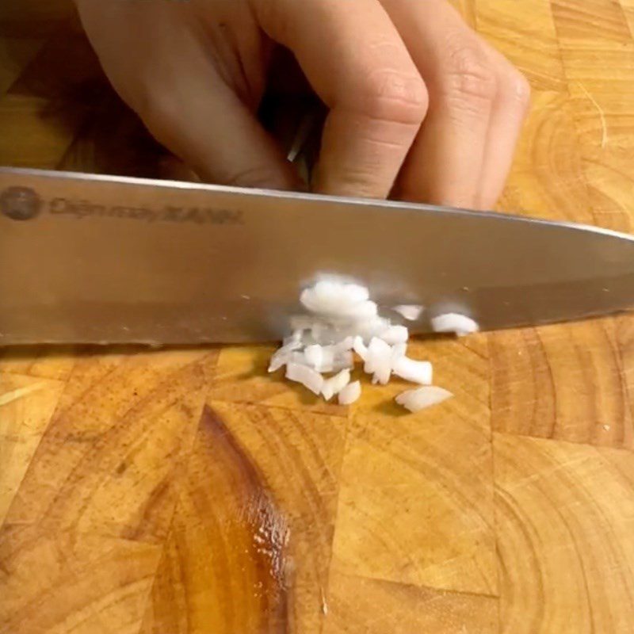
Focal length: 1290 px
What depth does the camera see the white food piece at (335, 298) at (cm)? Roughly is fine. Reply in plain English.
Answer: I'd say 30 cm.
